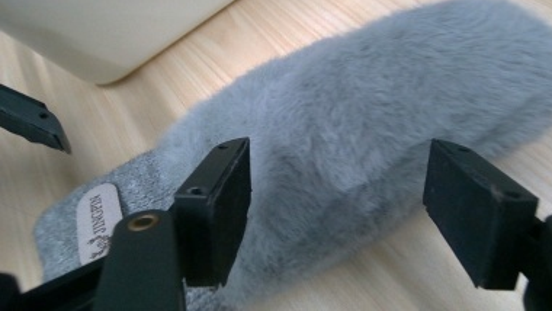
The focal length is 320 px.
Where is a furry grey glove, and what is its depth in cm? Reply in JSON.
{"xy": [456, 71], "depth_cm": 13.0}
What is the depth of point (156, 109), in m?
0.226
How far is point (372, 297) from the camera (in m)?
0.146
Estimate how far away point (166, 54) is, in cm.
24.8
